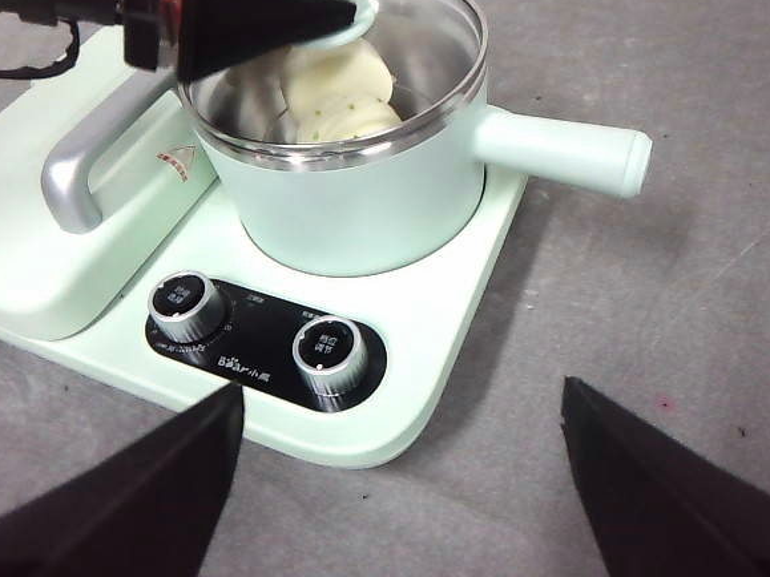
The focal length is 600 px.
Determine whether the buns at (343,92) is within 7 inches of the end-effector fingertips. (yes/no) no
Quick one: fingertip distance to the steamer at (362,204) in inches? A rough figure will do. 7 inches
